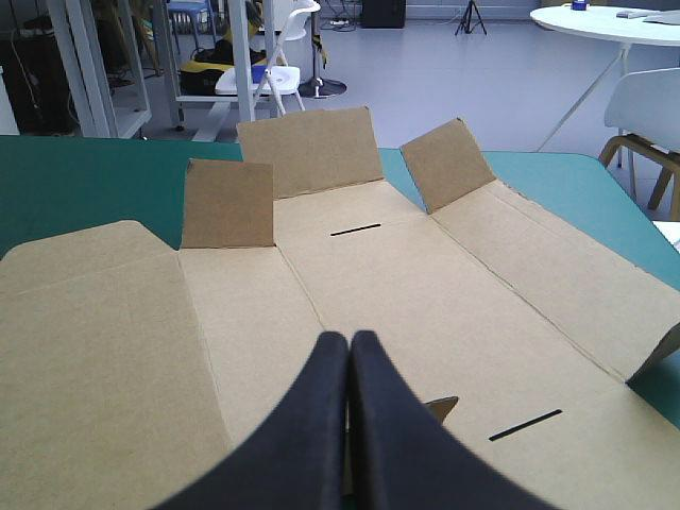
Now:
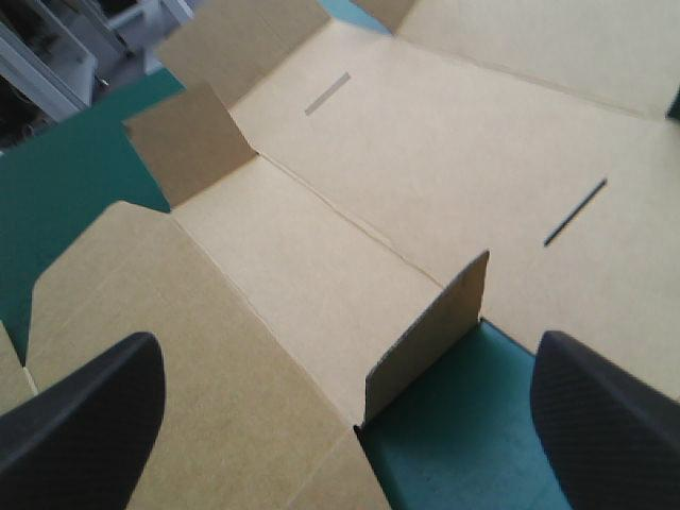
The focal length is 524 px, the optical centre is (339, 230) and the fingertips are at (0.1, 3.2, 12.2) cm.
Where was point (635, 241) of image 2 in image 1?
[567, 471]
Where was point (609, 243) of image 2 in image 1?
[544, 462]
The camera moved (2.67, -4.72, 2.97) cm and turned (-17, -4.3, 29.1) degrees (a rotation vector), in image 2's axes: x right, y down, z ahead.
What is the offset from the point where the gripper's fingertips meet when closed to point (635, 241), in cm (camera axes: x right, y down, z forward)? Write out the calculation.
In image 1: (567, 471)
Lens distortion: small
Corrected for the turn = (567, 471) rotated by (17, 4.3, -29.1) degrees = (651, 168)
Parallax in y = 168 − 241 = -73 px
Pixels from centre = 168 − 230 = -62 px
Depth = (focal length × move down − pixels from centre × move ahead) ÷ parallax = (524 × (-4.72) − (-62) × 2.97) ÷ (-73) = (-2473.28 − (-184.14)) ÷ (-73) = -2289.14 ÷ (-73) = 31.4 cm
Right of the camera = (x − centre x) × depth ÷ focal length = (635 − 339) × 31.4 ÷ 524 = 17.7 cm
Down from the camera = (y − centre y) × depth ÷ focal length = (241 − 230) × 31.4 ÷ 524 = 0.7 cm
From the fingertips = (right, down, depth) − fingertips = (17.7, 0.7, 31.4) − (0.1, 3.2, 12.2) = (17.6, -2.5, 19.2) cm
If I closed now, would that point be between the fingertips? no
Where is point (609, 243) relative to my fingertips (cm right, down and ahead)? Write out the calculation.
In image 1: (544, 462)
Lens distortion: small
Corrected for the turn = (544, 462) rotated by (17, 4.3, -29.1) degrees = (626, 172)
Parallax in y = 172 − 243 = -71 px
Pixels from centre = 172 − 230 = -58 px
Depth = (focal length × move down − pixels from centre × move ahead) ÷ parallax = (524 × (-4.72) − (-58) × 2.97) ÷ (-71) = (-2473.28 − (-172.26)) ÷ (-71) = -2301.02 ÷ (-71) = 32.4 cm
Right of the camera ≈ 16.5 cm
Down from the camera ≈ 0.8 cm
From the fingertips = (right, down, depth) − fingertips = (16.5, 0.8, 32.4) − (0.1, 3.2, 12.2) = (16.4, -2.4, 20.2) cm
If I closed now, would that point be between the fingertips? no
